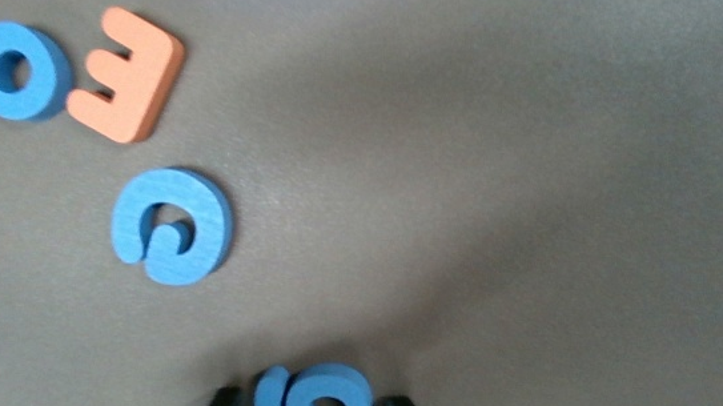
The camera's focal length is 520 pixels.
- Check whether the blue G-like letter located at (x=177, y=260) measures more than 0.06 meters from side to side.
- nope
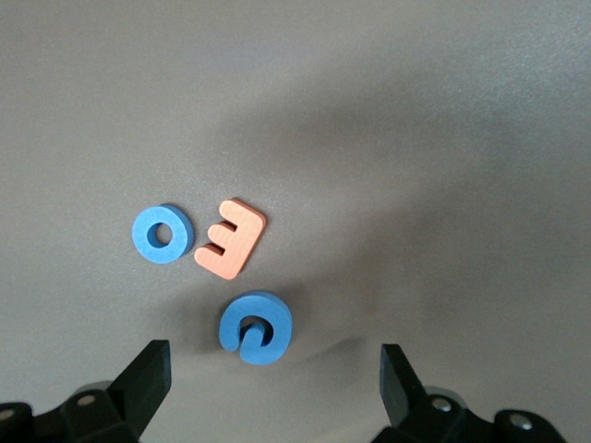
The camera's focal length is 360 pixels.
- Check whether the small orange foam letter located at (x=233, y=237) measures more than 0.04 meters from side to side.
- nope
